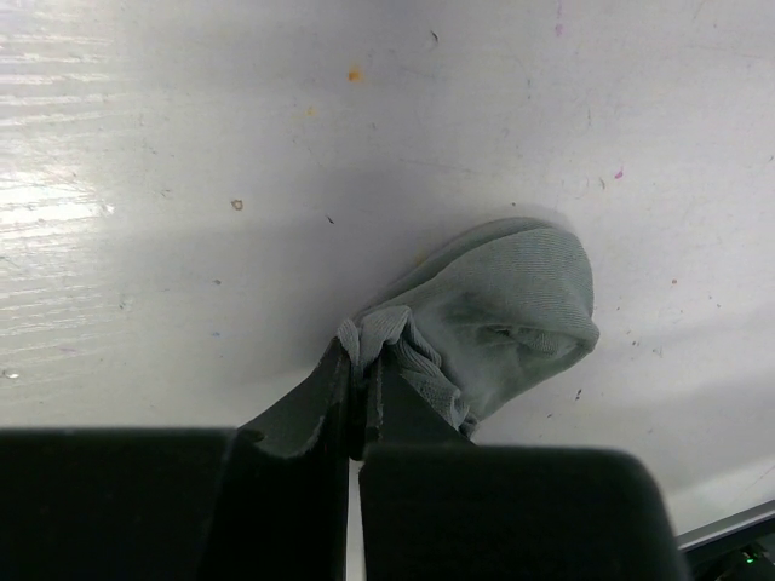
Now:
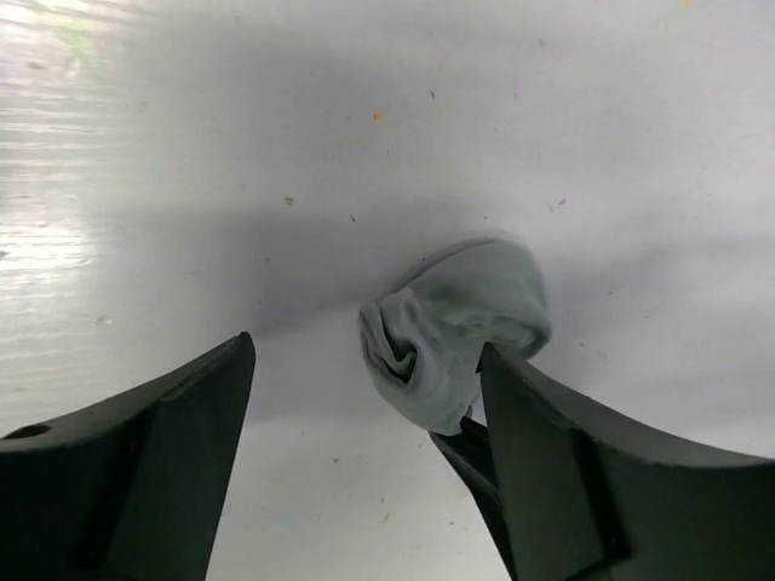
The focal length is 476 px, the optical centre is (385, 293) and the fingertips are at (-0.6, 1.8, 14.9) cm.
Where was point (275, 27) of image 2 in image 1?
out of view
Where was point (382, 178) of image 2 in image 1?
[367, 162]
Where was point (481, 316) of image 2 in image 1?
[504, 326]
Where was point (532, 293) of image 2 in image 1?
[574, 295]
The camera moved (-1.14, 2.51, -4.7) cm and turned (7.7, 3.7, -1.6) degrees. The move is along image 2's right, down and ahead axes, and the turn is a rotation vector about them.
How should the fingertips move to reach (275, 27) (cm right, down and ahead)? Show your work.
In image 1: out of view, so can't triangulate
Depth ≈ 14.5 cm
Right of the camera = (x − centre x) × depth / focal length = (275 − 385) × 14.5 / 476 = -3.4 cm
Down from the camera = (y − centre y) × depth / focal length = (27 − 293) × 14.5 / 476 = -8.1 cm
From the fingertips = (right, down, depth) − fingertips = (-3.4, -8.1, 14.5) − (-0.6, 1.8, 14.9) = (-2.8, -9.9, -0.4) cm
Between the fingers? no
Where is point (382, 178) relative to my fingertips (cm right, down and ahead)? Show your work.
In image 1: (367, 162)
Lens distortion: small
Without the rotation = (367, 162) rotated by (-7.7, -3.7, 1.6) degrees = (340, 227)
Disparity in y = 227 − 178 = 49 px
Pixels from centre = 227 − 293 = -66 px
Depth = (focal length × move down − pixels from centre × move ahead) / disparity = (476 × 2.51 − (-66) × (-4.7)) / 49 = (1194.76 − 310.2) / 49 = 884.56 / 49 = 18.1 cm
Right of the camera = (x − centre x) × depth / focal length = (382 − 385) × 18.1 / 476 = -0.1 cm
Down from the camera = (y − centre y) × depth / focal length = (178 − 293) × 18.1 / 476 = -4.4 cm
From the fingertips = (right, down, depth) − fingertips = (-0.1, -4.4, 18.1) − (-0.6, 1.8, 14.9) = (0.5, -6.2, 3.2) cm
Between the fingers? no
